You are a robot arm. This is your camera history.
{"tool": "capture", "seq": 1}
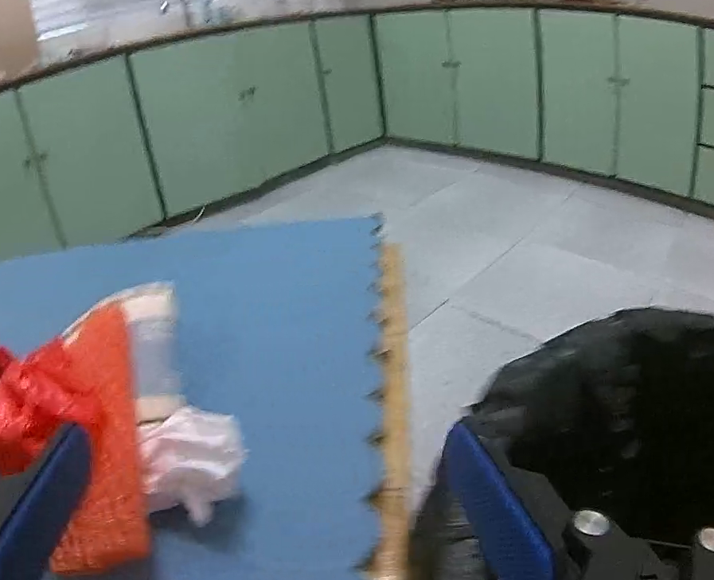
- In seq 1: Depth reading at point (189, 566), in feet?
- 0.6 ft
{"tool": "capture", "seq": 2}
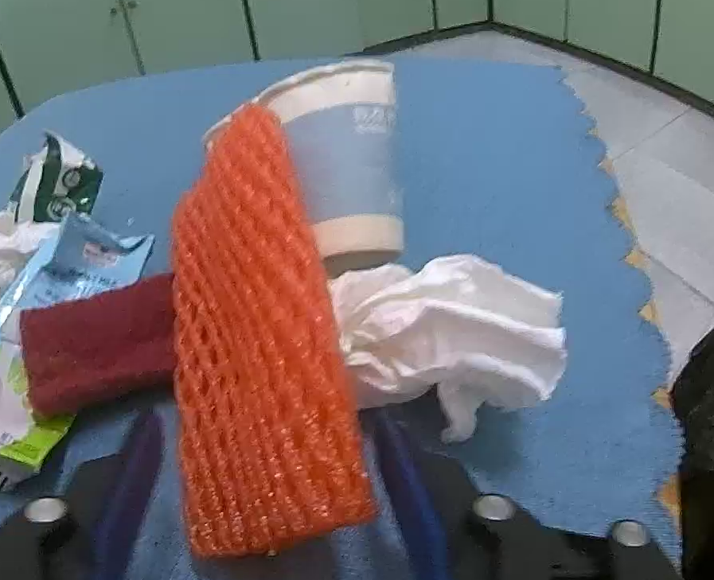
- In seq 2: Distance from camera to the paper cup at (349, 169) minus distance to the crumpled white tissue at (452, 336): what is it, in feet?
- 0.1 ft
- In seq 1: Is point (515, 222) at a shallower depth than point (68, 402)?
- No
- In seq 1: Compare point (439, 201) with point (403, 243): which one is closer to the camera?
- Point (403, 243)
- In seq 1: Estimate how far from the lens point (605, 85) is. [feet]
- 5.7 ft
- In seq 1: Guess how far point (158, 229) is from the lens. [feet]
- 6.1 ft
